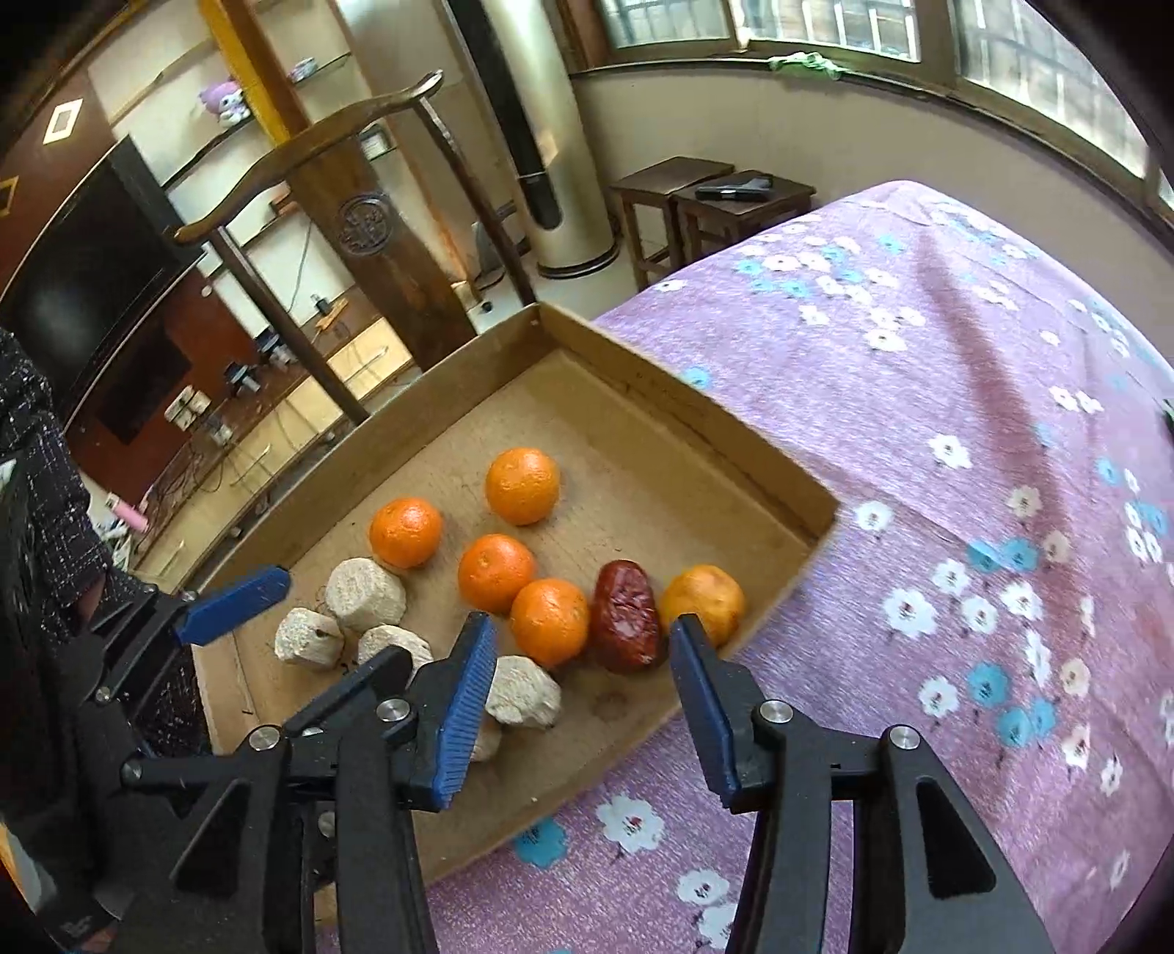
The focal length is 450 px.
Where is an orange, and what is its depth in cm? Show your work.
Pixel: (549, 622)
Endpoints: (549, 577), (549, 668)
Span in pixels = 668 − 577 = 91 px
Real span ≈ 3.6 cm
Depth = focal length × real span ÷ span in pixels = 450 × 3.6 ÷ 91 = 17.8 cm
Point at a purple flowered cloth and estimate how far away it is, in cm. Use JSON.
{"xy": [954, 441], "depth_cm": 18.7}
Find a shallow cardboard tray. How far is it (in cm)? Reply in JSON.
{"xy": [734, 434], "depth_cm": 18.4}
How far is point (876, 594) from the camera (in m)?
0.166
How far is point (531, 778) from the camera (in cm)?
16.3
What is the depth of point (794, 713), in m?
0.073
